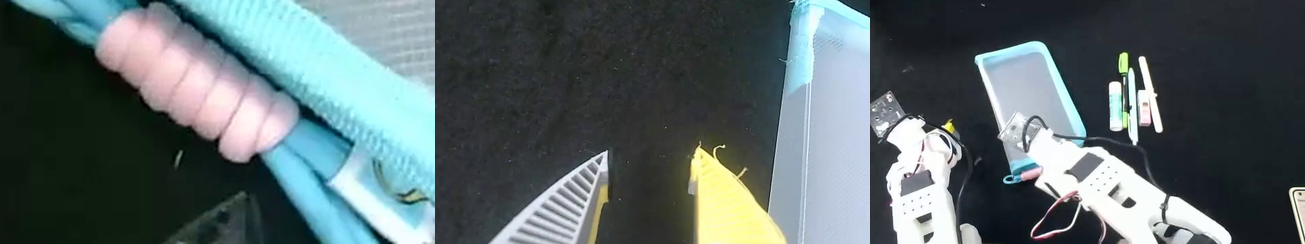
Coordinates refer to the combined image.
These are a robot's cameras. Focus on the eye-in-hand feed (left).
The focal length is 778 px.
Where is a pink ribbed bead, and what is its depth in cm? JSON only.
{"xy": [196, 81], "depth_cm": 13.5}
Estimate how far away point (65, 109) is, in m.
0.144
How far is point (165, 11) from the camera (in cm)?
13.7
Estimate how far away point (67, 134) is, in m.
0.145
